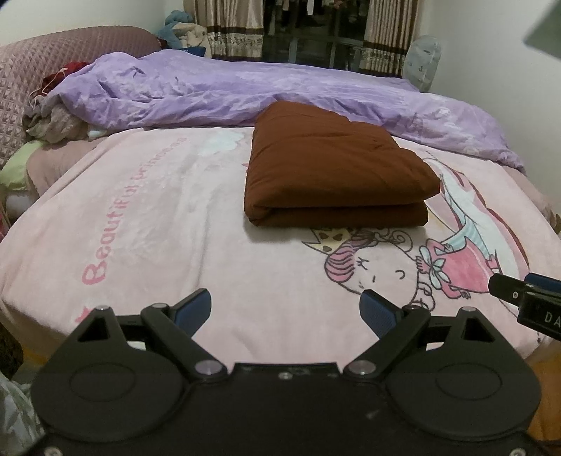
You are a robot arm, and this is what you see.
* **the brown garment at (x=336, y=168) z distance from camera:** 34 cm
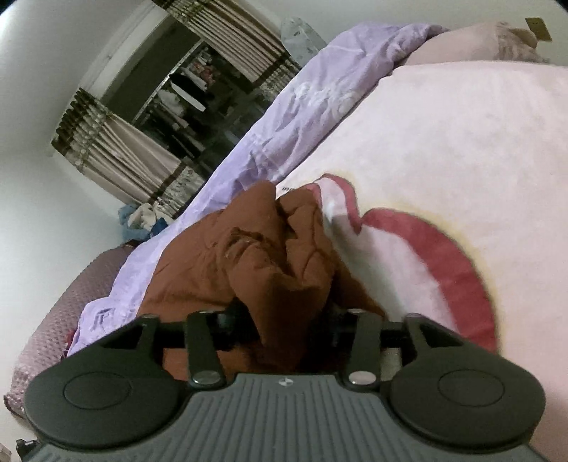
* **point (x=351, y=373) z distance from camera:** 6 cm
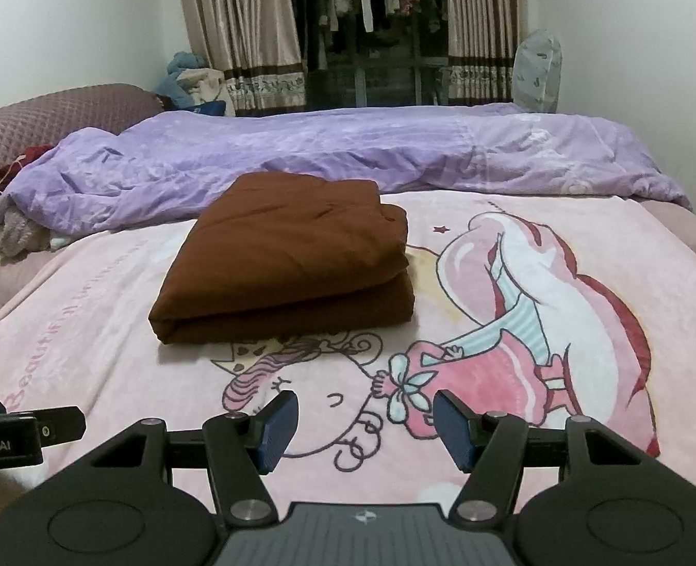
* **the purple duvet at (x=363, y=152) z distance from camera:** 81 cm
